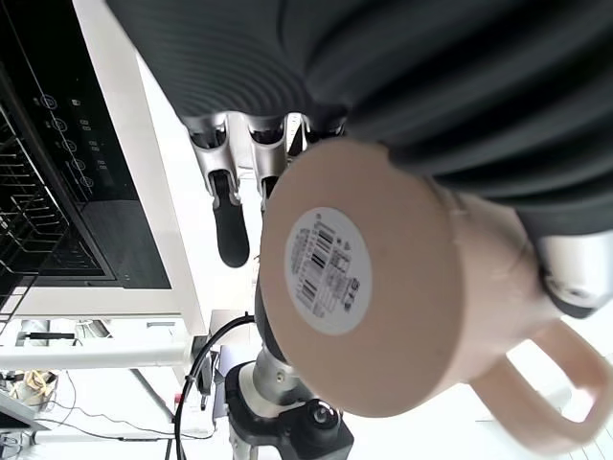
quick q: the spot at x=312, y=170 under 70 millimeters from the cam?

No.

What's the camera's distance to the spot at x=444, y=387?

Close to 80 millimeters.

Looking from the camera, how much further away is the spot at x=136, y=229 than the spot at x=224, y=23?

Approximately 417 millimeters.

From where this photo was taken, how far away is the spot at x=242, y=51?

64 millimeters, roughly.

Find out if the spot at x=356, y=268 is farther than 200 millimeters from the camera

No.

Give me the range from the camera to the spot at x=578, y=222.

Estimated at 59 millimeters.

How far is the spot at x=136, y=229 located from the spot at x=224, y=23?

I'd say 489 millimeters.

